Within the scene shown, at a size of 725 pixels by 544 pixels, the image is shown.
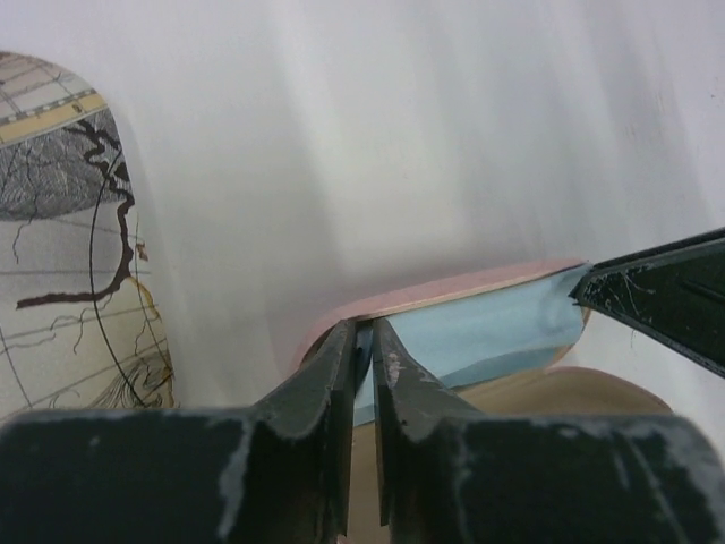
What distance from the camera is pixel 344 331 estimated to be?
0.126 metres

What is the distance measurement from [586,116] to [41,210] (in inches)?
11.59

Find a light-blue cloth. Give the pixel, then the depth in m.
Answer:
(487, 333), 0.183 m

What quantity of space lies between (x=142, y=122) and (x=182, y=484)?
16.8cm

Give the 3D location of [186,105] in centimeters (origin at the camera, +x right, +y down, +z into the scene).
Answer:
(-7.2, -6.5, 17.3)

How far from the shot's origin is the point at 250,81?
18.6 cm

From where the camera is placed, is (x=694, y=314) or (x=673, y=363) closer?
(x=694, y=314)

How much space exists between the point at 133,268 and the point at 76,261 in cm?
1.5

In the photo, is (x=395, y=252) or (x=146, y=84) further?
(x=395, y=252)

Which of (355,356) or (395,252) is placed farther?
(395,252)

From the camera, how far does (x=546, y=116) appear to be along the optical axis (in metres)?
0.266

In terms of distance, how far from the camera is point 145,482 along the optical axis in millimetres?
30

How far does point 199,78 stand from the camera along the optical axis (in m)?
0.177

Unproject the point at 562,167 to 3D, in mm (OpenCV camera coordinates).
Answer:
(117, -63, 267)

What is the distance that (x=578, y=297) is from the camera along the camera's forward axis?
0.193 meters

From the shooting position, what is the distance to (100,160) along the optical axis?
129 millimetres

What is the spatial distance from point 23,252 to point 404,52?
7.40 inches

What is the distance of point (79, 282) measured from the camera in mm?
119
